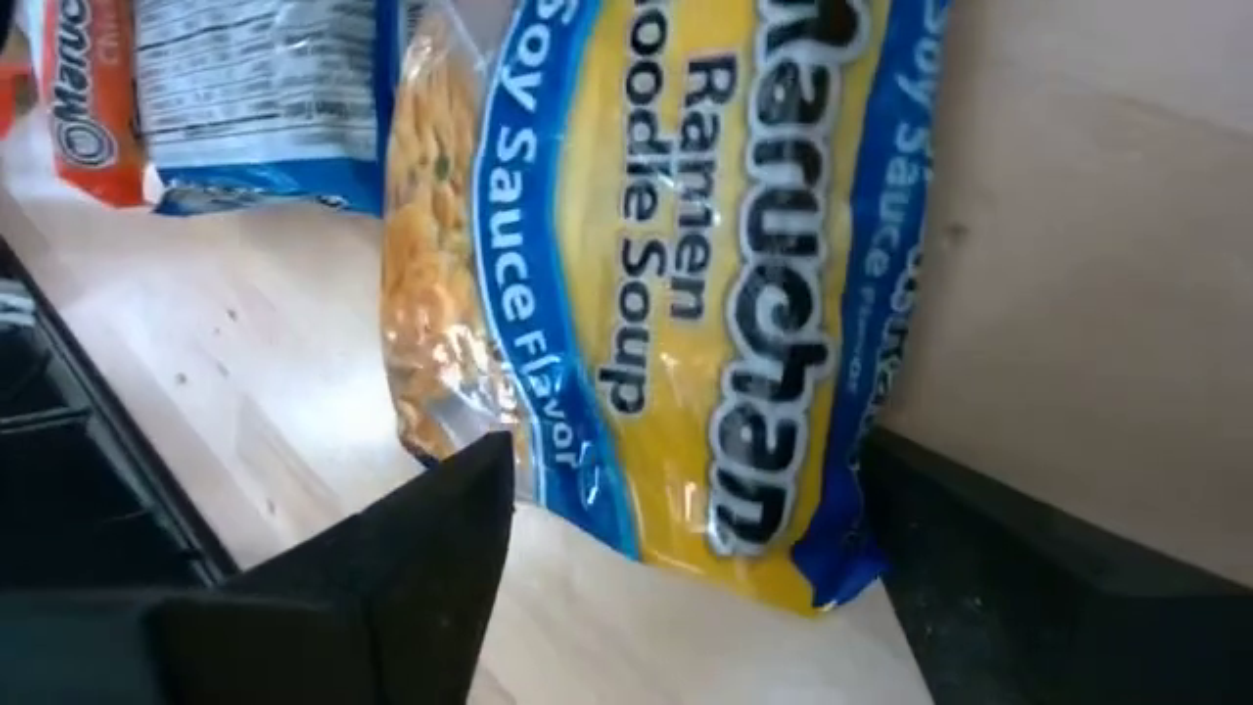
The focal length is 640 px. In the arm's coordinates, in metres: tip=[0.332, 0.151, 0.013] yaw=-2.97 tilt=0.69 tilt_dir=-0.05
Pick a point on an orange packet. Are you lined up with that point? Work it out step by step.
Orange packet: pixel (85, 28)
Where the gripper would land if lowered straight down: (691, 462)
Error right in the image ≈ -0.183 m
Error up in the image ≈ 0.092 m
Image right, in the arm's axes = (cos(yaw), sin(yaw)) = (cos(-2.97), sin(-2.97)) = (-0.985, -0.171)
Image up, in the arm's axes = (-sin(yaw), cos(yaw)) = (0.171, -0.985)
Move = error right × image right + error up × image up = -0.183 × (-0.985, -0.171) + 0.092 × (0.171, -0.985) = (0.196, -0.059) m
Target = tip + move = (0.332, 0.151) + (0.196, -0.059) = (0.528, 0.092) m
Length of the move = √(0.196² + (-0.059)²) = 0.205 m
Lined up (within 0.02 m)? 0.205 ≥ 0.02, so no
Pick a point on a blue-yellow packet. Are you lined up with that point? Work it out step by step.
Blue-yellow packet: pixel (658, 169)
Where the gripper would land if lowered straight down: (691, 462)
Error right in the image ≈ 0.001 m
Error up in the image ≈ 0.048 m
Image right, in the arm's axes = (cos(yaw), sin(yaw)) = (cos(-2.97), sin(-2.97)) = (-0.985, -0.171)
Image up, in the arm's axes = (-sin(yaw), cos(yaw)) = (0.171, -0.985)
Move = error right × image right + error up × image up = 0.001 × (-0.985, -0.171) + 0.048 × (0.171, -0.985) = (0.007, -0.047) m
Target = tip + move = (0.332, 0.151) + (0.007, -0.047) = (0.339, 0.104) m
Length of the move = √(0.007² + (-0.047)²) = 0.048 m
Lined up (within 0.02 m)? 0.048 ≥ 0.02, so no
